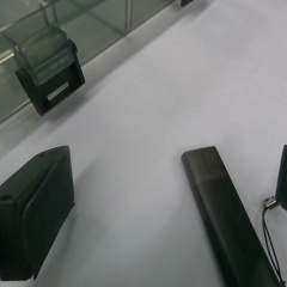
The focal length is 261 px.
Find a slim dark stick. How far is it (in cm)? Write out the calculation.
Pixel: (228, 220)
Edge pixels: (205, 231), (246, 212)
Size in pixels = sqrt((246 - 205)^2 + (231 - 212)^2) = 45 px
True size ≈ 1.7 cm
Distance = focal length * true size / size in pixels = 261 * 1.7 / 45 = 9.9 cm
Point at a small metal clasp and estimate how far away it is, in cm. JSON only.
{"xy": [270, 202], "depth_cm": 11.2}
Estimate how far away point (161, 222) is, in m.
0.105
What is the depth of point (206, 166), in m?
0.110
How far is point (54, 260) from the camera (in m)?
0.094
